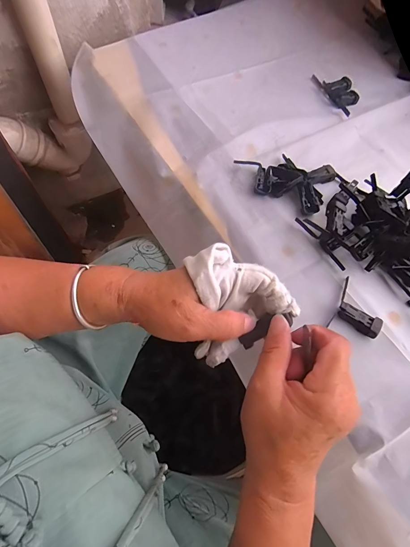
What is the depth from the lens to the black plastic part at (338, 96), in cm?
50.1
